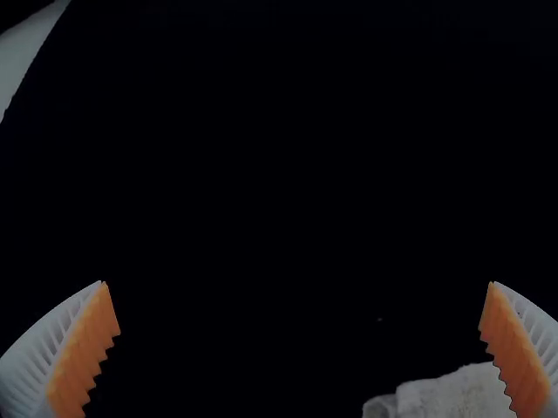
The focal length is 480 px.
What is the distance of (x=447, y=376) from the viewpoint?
257mm

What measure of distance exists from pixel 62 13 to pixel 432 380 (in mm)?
605

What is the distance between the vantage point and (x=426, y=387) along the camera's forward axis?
25.2cm

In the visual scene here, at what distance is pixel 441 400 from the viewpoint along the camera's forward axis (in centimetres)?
24.8

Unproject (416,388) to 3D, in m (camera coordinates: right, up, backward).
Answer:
(0.064, -0.098, -0.252)

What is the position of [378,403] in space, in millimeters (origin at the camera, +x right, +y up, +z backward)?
(41, -102, -242)

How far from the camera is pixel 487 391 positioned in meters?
0.248

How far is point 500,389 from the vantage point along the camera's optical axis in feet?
0.817

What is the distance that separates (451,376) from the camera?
25.7 cm

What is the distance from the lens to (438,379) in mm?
255

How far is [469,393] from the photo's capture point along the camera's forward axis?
0.251 meters

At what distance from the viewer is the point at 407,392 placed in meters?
0.250

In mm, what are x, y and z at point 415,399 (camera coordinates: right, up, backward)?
(63, -103, -249)

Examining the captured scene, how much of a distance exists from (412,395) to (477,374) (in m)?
0.043
